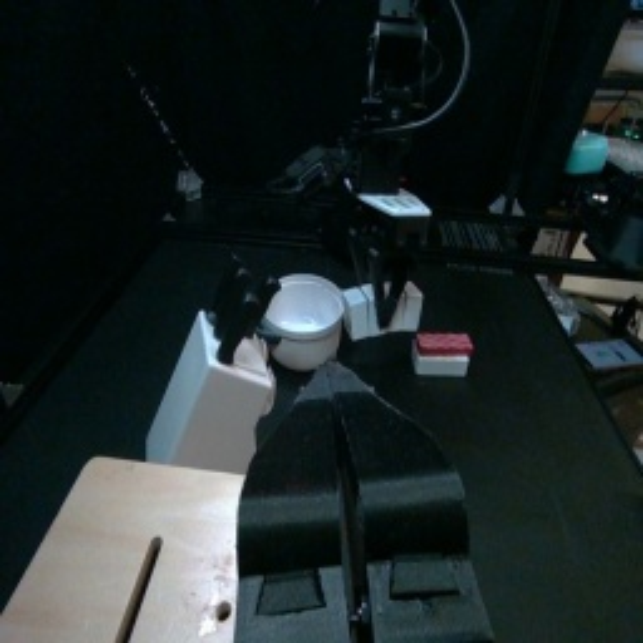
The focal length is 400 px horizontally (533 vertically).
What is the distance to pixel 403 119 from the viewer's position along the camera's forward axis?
0.432 m

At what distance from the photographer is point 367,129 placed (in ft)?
1.420

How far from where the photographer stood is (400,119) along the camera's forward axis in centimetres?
43.1

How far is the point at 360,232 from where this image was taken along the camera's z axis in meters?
0.494

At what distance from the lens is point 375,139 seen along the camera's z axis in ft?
1.427

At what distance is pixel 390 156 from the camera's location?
0.449 metres

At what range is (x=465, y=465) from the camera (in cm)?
47.0

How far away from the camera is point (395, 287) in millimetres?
516

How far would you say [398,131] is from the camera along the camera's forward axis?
17.03 inches
